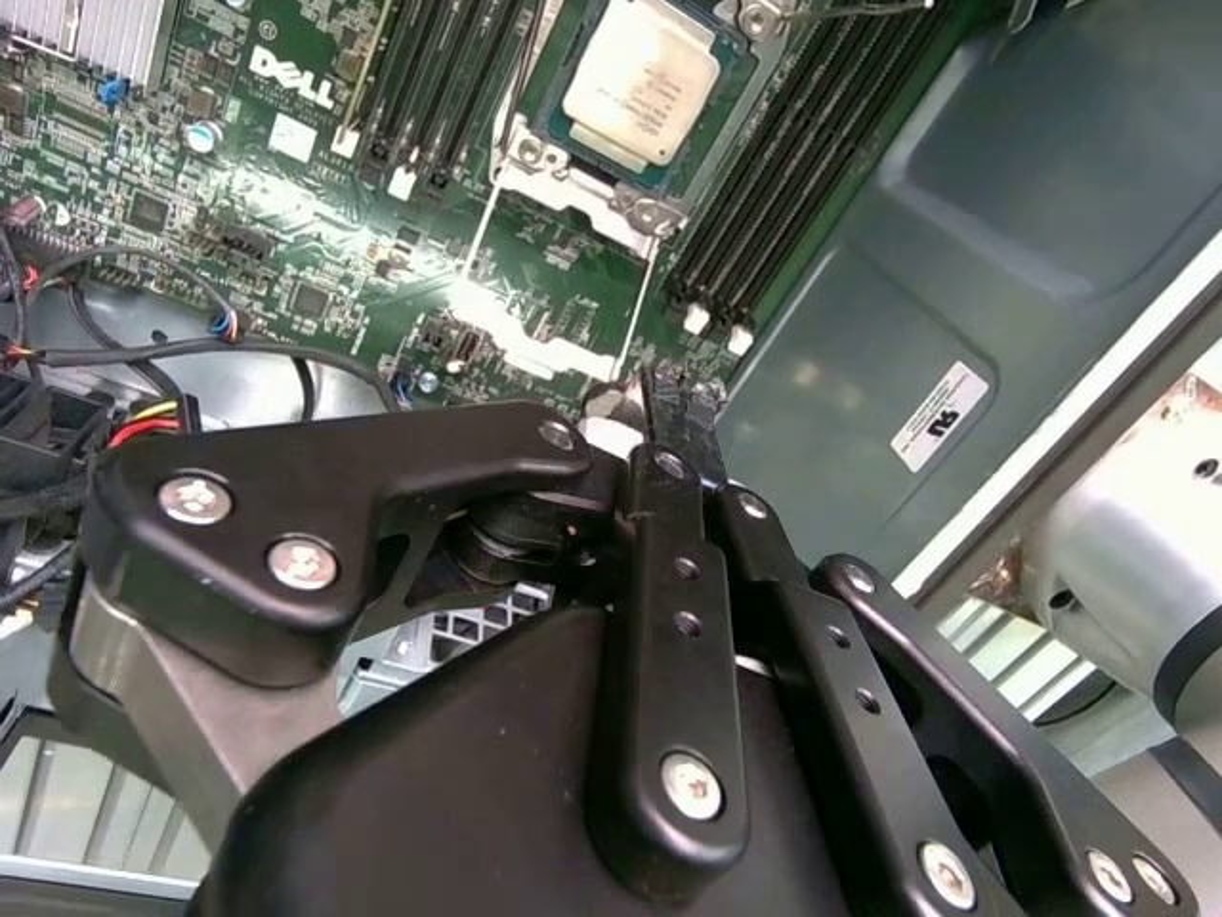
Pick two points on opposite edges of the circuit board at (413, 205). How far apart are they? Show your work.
True span ~ 28.0 cm
Endpoints: (46, 205), (844, 205)
Span in the image = 844 - 46 = 798 px
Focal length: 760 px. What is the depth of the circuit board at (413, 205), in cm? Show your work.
Depth = focal length * true span / span in the image = 760 * 28.0 / 798 = 26.7 cm
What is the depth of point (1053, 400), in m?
0.162
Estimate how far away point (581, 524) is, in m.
0.115
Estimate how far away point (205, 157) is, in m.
0.250
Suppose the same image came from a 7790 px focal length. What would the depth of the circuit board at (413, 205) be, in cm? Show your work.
Depth = focal length * true span / span in the image = 7790 * 28.0 / 798 = 273.3 cm
